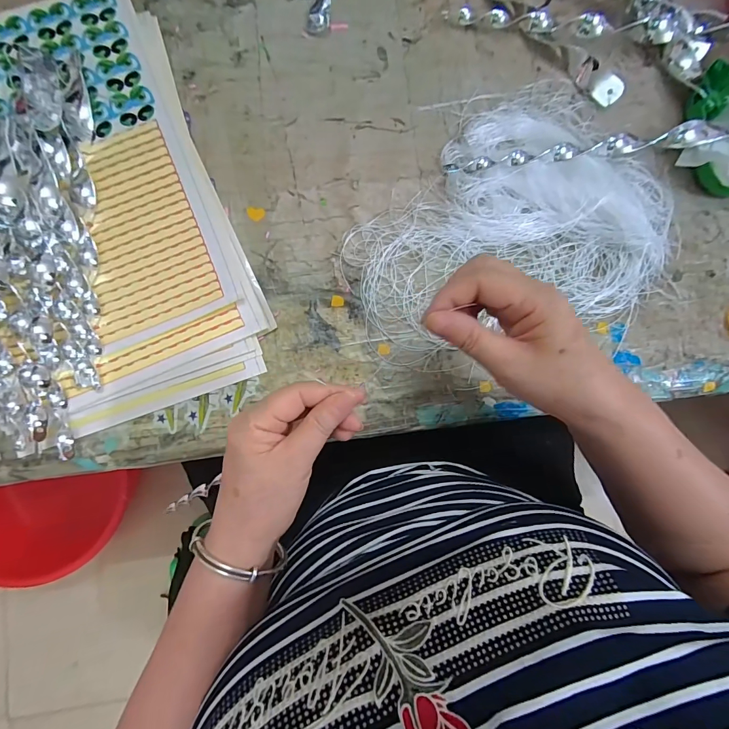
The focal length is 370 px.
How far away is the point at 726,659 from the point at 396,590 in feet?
0.47

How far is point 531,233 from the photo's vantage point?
0.35 m

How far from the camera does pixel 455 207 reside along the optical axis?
35.0cm

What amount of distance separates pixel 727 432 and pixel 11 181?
147.7cm

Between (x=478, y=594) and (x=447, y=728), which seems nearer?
(x=447, y=728)

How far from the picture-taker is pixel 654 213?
35.8 cm

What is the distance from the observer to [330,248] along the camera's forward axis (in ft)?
1.14

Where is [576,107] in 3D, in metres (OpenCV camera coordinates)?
(0.215, -0.260, 0.370)

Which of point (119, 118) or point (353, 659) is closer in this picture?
point (353, 659)

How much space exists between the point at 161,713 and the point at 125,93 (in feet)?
1.57

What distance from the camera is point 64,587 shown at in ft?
2.99

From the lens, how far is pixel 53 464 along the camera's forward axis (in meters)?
0.31

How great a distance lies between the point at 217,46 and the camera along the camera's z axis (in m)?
0.36

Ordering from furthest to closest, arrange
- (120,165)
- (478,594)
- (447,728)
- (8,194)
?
(120,165) > (8,194) > (478,594) > (447,728)

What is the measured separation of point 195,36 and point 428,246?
0.31 metres

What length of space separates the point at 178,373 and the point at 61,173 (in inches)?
7.93

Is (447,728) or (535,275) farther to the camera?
(535,275)

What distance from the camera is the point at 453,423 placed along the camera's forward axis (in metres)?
0.34

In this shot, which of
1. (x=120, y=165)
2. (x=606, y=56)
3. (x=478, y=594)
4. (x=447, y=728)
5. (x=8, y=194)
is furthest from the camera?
(x=606, y=56)

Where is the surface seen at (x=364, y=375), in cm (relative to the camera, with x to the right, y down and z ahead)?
(0.0, 1.0, 34.1)

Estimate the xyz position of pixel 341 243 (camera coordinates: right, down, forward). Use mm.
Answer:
(-22, -115, 348)

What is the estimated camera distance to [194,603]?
0.23m

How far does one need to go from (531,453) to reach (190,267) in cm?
42.2
